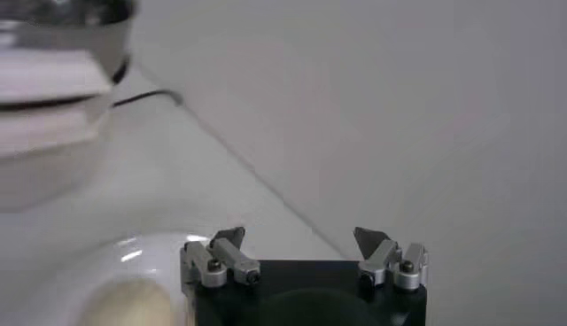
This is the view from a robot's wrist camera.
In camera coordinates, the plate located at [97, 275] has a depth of 28.3 centimeters.
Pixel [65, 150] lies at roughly 35.1 centimeters from the camera.
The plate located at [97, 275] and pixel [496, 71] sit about 47.7 centimeters from each other.
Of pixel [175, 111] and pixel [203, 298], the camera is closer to pixel [203, 298].
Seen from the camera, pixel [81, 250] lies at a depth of 29.2 centimeters.
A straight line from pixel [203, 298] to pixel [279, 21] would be 39.9 centimeters long.
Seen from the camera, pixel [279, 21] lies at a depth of 42.4 centimeters.
